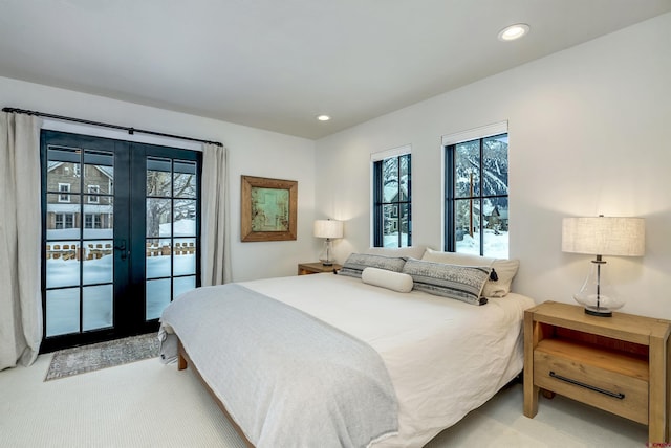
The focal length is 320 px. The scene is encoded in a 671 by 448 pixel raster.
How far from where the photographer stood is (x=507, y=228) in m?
2.76

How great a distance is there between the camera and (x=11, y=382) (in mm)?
2510

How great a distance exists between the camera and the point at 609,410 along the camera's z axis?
1.80 m

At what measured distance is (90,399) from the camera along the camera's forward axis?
2273 mm

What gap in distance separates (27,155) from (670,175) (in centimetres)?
487

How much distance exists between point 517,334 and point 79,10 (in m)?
3.50

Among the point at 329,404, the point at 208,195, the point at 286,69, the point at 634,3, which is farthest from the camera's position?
the point at 208,195

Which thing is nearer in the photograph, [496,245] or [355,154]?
[496,245]

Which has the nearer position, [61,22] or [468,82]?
[61,22]

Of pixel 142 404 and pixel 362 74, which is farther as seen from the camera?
pixel 362 74

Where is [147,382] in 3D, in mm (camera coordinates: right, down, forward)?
(-1469, 1240, 2514)

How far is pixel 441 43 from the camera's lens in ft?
7.49

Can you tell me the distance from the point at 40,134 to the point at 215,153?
1.57m

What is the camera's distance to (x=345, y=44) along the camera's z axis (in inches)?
91.1

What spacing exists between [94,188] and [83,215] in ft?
0.94

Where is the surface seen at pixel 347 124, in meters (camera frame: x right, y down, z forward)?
(0.15, -1.28, 4.13)

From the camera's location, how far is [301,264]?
4.50 metres

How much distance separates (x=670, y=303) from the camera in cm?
196

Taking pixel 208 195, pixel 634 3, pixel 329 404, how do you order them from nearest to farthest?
pixel 329 404, pixel 634 3, pixel 208 195

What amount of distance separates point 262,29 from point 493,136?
2097 millimetres

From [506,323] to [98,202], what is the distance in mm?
3862

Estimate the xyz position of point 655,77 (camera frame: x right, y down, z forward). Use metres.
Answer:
(2.00, -0.92, 2.02)

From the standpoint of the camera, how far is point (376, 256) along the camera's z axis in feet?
10.5
